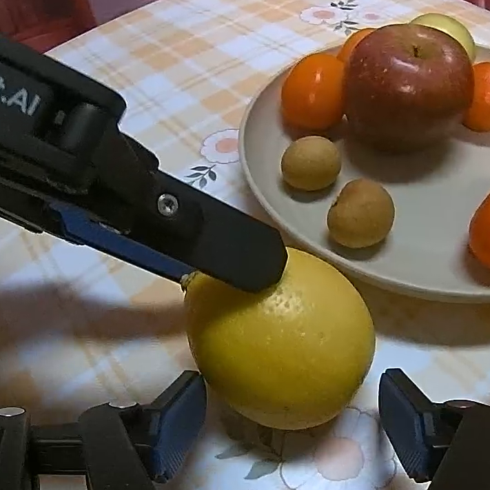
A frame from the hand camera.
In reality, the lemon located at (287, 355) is 48 millimeters wide.
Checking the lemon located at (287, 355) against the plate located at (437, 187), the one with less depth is the lemon.
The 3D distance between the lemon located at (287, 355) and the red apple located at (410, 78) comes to 148 millimeters.
